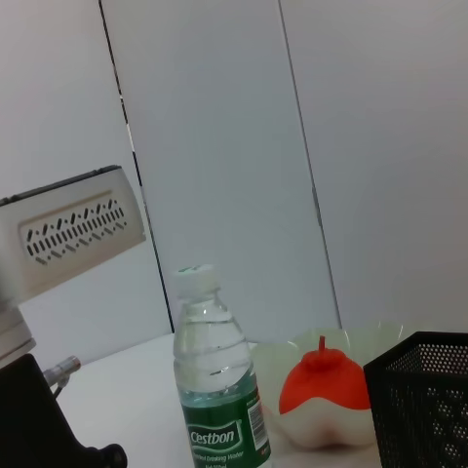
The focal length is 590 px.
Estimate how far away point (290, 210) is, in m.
0.736
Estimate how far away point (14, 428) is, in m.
0.314
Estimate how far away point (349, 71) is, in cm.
61.9
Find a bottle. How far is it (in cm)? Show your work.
Position in the image: (216, 389)
Endpoints: (175, 377), (252, 362)
Apparent size = √((252 - 175)² + (377 - 362)²) = 78 px
Physical size ≈ 5.8 cm
Depth = focal length × physical size / apparent size = 590 × 5.8 / 78 = 43.9 cm
